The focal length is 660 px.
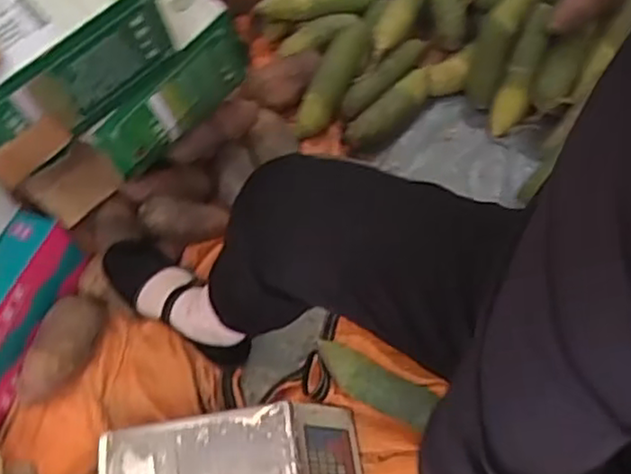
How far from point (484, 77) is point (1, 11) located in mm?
710

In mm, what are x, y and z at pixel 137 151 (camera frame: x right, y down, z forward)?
(-238, -113, 898)

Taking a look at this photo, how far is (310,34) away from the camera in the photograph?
1.22 meters

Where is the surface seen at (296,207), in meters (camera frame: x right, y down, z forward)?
(-0.016, -0.025, 0.568)

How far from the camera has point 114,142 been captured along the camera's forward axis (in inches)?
34.42

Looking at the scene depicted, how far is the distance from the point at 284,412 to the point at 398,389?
15.0 centimetres

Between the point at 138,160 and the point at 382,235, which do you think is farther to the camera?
the point at 138,160

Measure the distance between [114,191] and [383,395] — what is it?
0.47 meters

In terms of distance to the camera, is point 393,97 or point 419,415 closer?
point 419,415

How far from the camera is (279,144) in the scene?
1.11 metres

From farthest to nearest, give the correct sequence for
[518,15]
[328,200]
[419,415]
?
[518,15] > [419,415] > [328,200]

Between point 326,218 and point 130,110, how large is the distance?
1.360 ft

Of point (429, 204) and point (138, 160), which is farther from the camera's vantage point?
point (138, 160)

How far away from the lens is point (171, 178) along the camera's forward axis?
3.372 feet

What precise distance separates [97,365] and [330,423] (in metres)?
0.34

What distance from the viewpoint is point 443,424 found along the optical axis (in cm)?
30.9

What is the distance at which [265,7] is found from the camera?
3.980ft

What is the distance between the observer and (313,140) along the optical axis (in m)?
1.14

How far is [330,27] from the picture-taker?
124.0cm

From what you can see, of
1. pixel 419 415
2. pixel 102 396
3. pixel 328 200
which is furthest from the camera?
pixel 102 396

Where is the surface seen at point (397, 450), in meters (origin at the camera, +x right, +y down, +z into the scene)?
(0.106, 0.275, 0.835)

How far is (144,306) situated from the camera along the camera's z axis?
0.89 metres

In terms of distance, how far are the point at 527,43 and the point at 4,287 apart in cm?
85.2
